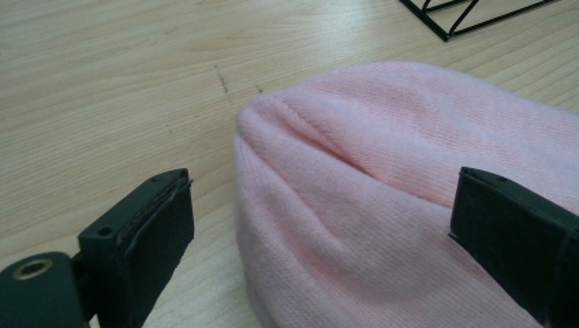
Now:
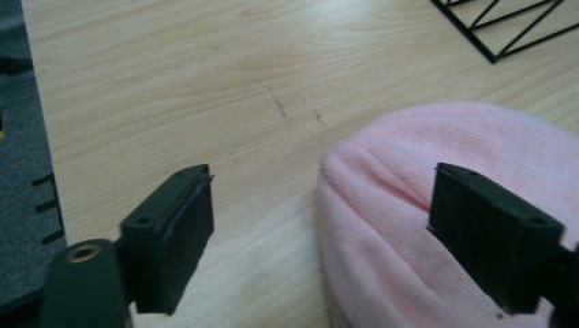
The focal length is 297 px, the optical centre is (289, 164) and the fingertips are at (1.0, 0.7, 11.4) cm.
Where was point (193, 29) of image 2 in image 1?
[149, 17]
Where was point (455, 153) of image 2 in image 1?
[385, 110]
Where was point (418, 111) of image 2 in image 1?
[347, 70]
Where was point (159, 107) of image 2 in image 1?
[103, 84]
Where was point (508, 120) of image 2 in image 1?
[440, 76]
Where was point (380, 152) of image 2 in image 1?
[294, 101]
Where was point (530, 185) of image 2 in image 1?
[464, 139]
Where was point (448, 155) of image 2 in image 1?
[377, 111]
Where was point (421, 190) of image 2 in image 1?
[335, 138]
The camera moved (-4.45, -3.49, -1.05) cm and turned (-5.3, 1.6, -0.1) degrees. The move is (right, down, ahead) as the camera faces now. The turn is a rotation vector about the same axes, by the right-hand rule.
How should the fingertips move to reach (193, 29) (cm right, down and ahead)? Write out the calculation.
Match in image 1: (149, 17)
Lens distortion: small
Corrected for the turn = (149, 17) rotated by (5.3, -1.6, 0.1) degrees = (131, -22)
Shift in x = 131 − 193 = -62 px
Pixels from centre = 131 − 289 = -158 px
Depth = (focal length × move right − pixels from centre × move ahead) ÷ shift = (297 × (-4.45) − (-158) × (-1.05)) ÷ (-62) = (-1321.65 − 165.9) ÷ (-62) = -1487.55 ÷ (-62) = 24.0 cm
Right of the camera ≈ -7.9 cm
Down from the camera ≈ -11.0 cm
From the fingertips = (right, down, depth) − fingertips = (-7.9, -11.0, 24.0) − (1.0, 0.7, 11.4) = (-8.9, -11.7, 12.6) cm
Would the fingertips close on that exact spot? no
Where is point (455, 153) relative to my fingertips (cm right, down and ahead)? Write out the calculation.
Match in image 1: (385, 110)
Lens distortion: small
Corrected for the turn = (385, 110) rotated by (5.3, -1.6, 0.1) degrees = (378, 82)
Shift in x = 378 − 455 = -77 px
Pixels from centre = 378 − 289 = 89 px
Depth = (focal length × move right − pixels from centre × move ahead) ÷ shift = (297 × (-4.45) − 89 × (-1.05)) ÷ (-77) = (-1321.65 − (-93.45)) ÷ (-77) = -1228.2 ÷ (-77) = 16.0 cm
Right of the camera = (x − centre x) × depth ÷ focal length = (455 − 289) × 16.0 ÷ 297 = 8.9 cm
Down from the camera = (y − centre y) × depth ÷ focal length = (153 − 164) × 16.0 ÷ 297 = -0.6 cm
From the fingertips = (right, down, depth) − fingertips = (8.9, -0.6, 16.0) − (1.0, 0.7, 11.4) = (7.9, -1.3, 4.6) cm
Would the fingertips close on that exact spot? no
